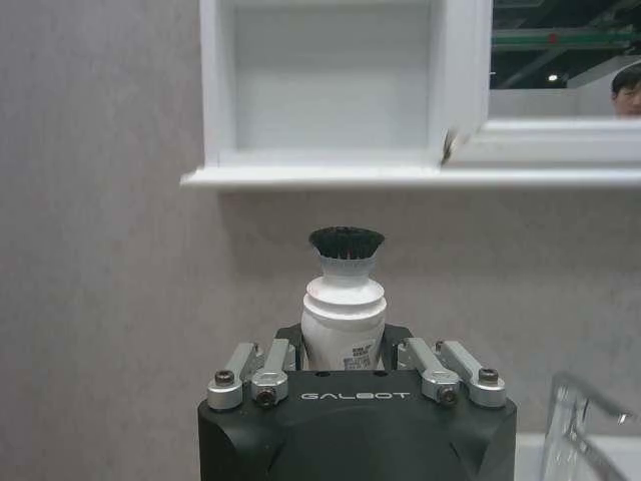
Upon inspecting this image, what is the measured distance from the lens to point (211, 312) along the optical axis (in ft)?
1.94

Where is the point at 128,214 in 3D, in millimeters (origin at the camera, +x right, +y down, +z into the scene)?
(-288, -44, 582)

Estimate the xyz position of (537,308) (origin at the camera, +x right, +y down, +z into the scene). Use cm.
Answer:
(31.3, 9.2, 56.7)

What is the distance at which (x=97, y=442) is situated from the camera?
0.62 metres

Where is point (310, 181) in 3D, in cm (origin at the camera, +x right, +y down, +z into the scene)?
(-1.3, -7.2, 45.1)

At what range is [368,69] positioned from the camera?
539 mm

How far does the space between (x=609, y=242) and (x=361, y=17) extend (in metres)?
0.47

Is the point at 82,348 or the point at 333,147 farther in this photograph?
the point at 82,348

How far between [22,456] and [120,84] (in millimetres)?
611

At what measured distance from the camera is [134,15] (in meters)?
0.55

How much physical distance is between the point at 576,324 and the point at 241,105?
57.5cm

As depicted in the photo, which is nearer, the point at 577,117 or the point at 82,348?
the point at 577,117

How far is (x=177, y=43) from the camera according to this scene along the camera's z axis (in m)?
0.55

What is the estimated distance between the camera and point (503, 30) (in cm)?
45.5

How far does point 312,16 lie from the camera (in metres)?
0.53

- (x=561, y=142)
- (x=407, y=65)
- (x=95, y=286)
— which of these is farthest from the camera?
(x=95, y=286)

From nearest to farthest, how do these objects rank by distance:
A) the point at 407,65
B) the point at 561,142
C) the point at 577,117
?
the point at 561,142, the point at 577,117, the point at 407,65

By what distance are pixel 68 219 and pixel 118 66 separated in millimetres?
237

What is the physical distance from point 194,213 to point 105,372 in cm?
29.0

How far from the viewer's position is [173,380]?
606 millimetres

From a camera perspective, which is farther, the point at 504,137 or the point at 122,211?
the point at 122,211

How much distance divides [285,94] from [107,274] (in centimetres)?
37.7

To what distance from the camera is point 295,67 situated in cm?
54.3
